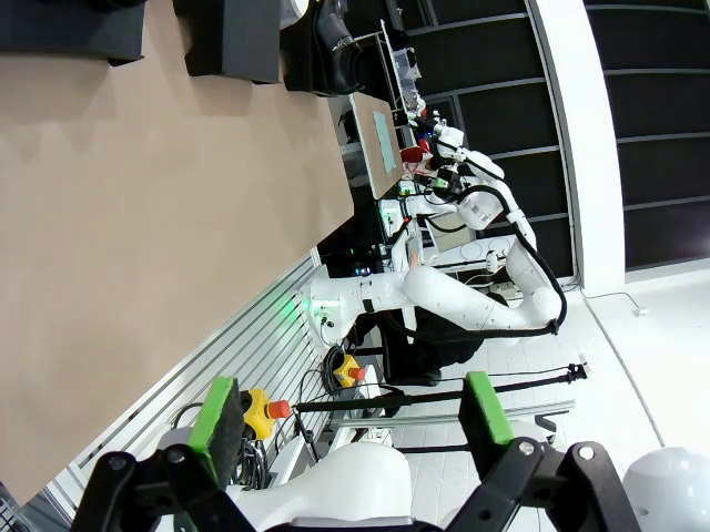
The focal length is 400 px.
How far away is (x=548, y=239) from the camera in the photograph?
13.335 ft

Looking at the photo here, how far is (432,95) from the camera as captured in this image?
13.103 ft

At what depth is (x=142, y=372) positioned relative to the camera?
0.403m

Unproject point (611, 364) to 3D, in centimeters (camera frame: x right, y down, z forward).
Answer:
(196.8, 70.3, 258.2)

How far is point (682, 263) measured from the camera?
10.957 ft

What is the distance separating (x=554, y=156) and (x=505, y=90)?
2.839 feet

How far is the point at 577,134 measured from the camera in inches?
132.39

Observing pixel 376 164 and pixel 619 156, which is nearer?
pixel 376 164

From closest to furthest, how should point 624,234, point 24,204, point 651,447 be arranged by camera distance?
point 24,204 → point 651,447 → point 624,234

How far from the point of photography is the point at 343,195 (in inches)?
47.31

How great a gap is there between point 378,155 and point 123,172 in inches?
79.83

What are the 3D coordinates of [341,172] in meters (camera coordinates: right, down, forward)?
(-0.040, -0.308, 1.218)

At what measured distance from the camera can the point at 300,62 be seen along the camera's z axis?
2.858 feet

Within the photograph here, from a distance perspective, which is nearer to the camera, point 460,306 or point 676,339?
point 460,306

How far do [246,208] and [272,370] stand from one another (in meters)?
0.427

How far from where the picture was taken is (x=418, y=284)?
1031mm

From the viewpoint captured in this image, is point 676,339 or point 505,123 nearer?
point 676,339

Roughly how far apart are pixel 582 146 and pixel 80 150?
4.107 m

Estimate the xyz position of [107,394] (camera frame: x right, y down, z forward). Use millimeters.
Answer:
(-255, 126, 347)

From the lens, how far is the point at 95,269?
36.2cm

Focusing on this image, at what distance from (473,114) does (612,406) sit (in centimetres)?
313.6

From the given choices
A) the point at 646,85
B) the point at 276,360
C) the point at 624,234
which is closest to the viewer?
the point at 276,360

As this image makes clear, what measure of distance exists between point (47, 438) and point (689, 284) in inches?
184.72
